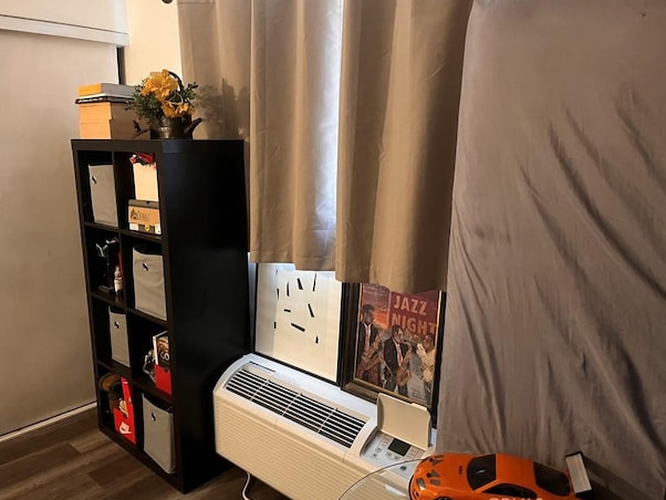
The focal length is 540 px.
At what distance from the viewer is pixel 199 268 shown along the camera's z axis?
5.85 ft

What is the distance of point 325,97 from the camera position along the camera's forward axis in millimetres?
1509

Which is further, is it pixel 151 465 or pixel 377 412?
pixel 151 465

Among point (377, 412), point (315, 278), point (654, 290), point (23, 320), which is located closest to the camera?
point (654, 290)

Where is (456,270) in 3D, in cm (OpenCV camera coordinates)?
(25, 4, 109)

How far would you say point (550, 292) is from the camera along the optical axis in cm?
97

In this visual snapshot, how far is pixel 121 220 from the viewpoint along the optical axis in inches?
73.1

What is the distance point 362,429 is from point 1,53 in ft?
5.96

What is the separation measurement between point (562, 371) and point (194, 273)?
118cm

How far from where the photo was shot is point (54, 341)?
2311mm

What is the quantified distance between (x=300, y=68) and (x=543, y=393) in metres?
1.04

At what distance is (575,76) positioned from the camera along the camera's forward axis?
2.96ft

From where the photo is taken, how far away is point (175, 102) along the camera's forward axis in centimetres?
167

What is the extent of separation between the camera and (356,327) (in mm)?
1721

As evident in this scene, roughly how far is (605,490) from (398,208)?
2.42ft

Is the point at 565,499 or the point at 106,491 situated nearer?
the point at 565,499

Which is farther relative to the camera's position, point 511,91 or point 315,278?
point 315,278

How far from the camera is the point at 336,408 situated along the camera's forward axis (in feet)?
5.42

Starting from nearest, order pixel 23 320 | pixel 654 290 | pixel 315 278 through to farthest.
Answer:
pixel 654 290
pixel 315 278
pixel 23 320

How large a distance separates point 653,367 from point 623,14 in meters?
0.57

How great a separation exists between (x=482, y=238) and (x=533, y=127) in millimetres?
221

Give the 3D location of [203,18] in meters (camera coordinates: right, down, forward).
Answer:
(-0.43, -0.76, 1.79)

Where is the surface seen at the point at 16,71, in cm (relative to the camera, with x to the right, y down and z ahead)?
(-117, -66, 202)
